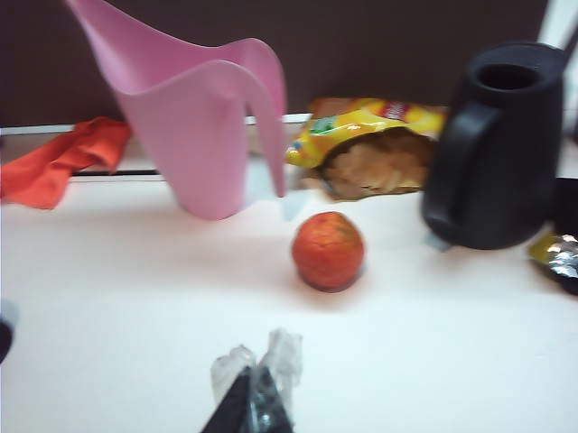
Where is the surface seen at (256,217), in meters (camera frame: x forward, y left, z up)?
(0.521, 0.047, -0.003)

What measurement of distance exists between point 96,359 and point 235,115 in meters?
0.275

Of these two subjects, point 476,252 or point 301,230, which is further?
point 476,252

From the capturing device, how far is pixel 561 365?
1.096 feet

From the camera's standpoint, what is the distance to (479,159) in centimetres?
36.9

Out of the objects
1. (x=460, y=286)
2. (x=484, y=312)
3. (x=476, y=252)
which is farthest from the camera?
(x=476, y=252)

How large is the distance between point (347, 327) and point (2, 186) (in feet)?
1.788

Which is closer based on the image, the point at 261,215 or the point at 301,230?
the point at 301,230

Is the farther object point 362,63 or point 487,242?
point 362,63

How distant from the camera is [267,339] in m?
0.386

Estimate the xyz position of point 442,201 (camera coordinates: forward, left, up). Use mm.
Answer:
(393, -141, 13)

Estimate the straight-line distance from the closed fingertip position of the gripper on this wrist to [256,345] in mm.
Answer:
300

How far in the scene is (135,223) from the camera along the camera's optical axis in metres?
0.543

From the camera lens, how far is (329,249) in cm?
38.0

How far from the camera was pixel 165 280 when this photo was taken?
1.505 ft

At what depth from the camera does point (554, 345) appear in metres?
0.348

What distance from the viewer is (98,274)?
0.479m

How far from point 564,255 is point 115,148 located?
24.46 inches

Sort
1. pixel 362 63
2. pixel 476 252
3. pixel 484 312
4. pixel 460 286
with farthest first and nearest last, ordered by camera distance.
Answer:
1. pixel 362 63
2. pixel 476 252
3. pixel 460 286
4. pixel 484 312

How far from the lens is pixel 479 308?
38.3 cm

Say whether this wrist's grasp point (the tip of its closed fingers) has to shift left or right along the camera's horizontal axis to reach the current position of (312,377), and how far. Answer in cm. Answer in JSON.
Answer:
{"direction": "right", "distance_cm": 2.4}

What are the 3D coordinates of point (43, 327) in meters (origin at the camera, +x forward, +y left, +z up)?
(0.431, 0.261, -0.117)

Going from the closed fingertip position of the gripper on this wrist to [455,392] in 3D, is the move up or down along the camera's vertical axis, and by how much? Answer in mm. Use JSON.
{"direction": "down", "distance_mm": 104}

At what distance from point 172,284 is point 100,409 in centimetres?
13.8

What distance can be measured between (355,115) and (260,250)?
21.6 cm

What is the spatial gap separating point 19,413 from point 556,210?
0.550 m

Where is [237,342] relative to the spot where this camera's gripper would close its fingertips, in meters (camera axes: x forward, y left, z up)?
(0.291, 0.045, -0.083)
